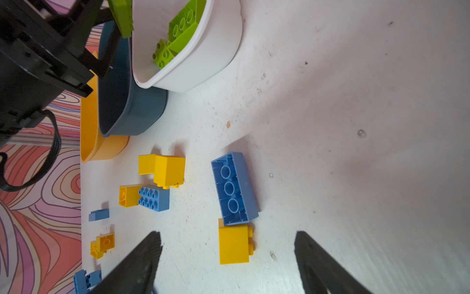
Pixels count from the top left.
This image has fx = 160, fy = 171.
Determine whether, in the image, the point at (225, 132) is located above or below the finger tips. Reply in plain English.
In the image, the point at (225, 132) is above the finger tips.
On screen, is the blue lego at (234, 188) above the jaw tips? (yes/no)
Yes.
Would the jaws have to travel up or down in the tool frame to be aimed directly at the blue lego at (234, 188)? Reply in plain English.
For pointing at the blue lego at (234, 188), the required vertical shift in the tool frame is down.
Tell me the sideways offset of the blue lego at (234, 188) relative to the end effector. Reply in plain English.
The off-center distance of the blue lego at (234, 188) from the gripper centerline is 1.0 cm to the right.
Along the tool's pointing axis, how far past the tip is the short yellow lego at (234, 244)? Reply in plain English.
Only counting the approach direction, the short yellow lego at (234, 244) is forward of the fingertip plane by 4.1 cm.
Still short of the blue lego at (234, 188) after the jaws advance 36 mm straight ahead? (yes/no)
Yes.
